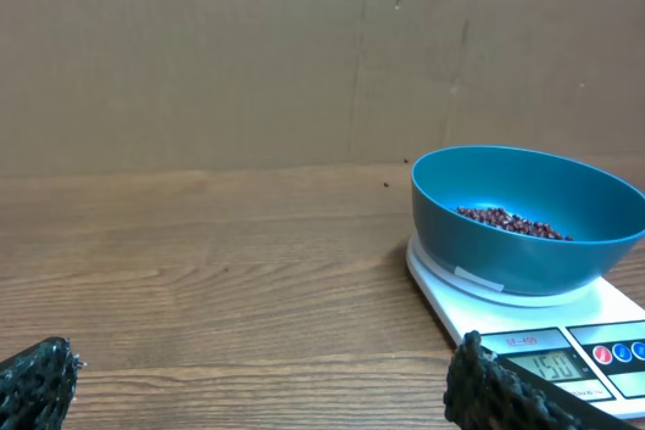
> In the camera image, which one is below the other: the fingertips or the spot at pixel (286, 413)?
In the camera image, the spot at pixel (286, 413) is below the fingertips.
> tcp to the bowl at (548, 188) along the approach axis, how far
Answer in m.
That'd be 0.274 m.
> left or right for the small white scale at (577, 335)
Pretty sure it's right.
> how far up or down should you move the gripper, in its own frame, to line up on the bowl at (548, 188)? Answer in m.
Move the gripper 0.063 m down.
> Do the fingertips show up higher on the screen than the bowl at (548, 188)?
No.
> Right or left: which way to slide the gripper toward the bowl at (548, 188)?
Should be right.
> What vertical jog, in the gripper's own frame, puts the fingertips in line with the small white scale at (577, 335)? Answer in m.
Move 0.127 m down.
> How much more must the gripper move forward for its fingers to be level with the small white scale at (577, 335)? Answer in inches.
Something like 5.8 in.
